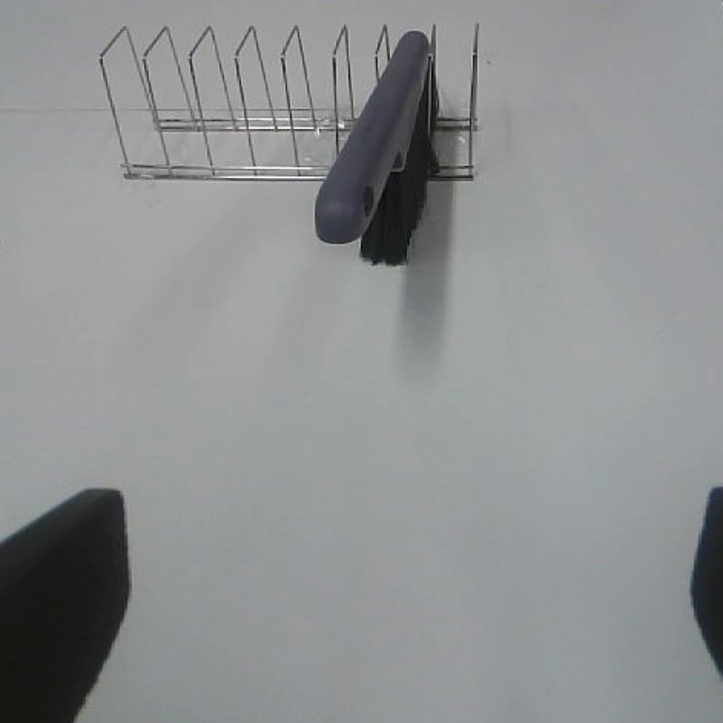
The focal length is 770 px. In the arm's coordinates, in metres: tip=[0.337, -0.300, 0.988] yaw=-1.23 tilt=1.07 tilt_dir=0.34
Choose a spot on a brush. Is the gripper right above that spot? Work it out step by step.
Brush: pixel (382, 129)
Spot straight below the gripper: below the image
Offset right in the image ≈ -0.012 m
Offset up in the image ≈ 0.352 m
Image right, in the arm's axes = (cos(yaw), sin(yaw)) = (cos(-1.23), sin(-1.23)) = (0.334, -0.942)
Image up, in the arm's axes = (-sin(yaw), cos(yaw)) = (0.942, 0.334)
Move = offset right * image right + offset up * image up = -0.012 * (0.334, -0.942) + 0.352 * (0.942, 0.334) = (0.328, 0.129) m
Goal = tip + move = (0.337, -0.300) + (0.328, 0.129) = (0.665, -0.171) m
Length of the move = sqrt(0.328^2 + 0.129^2) = 0.352 m
Lined up (within 0.02 m)? 0.352 >= 0.02, so no
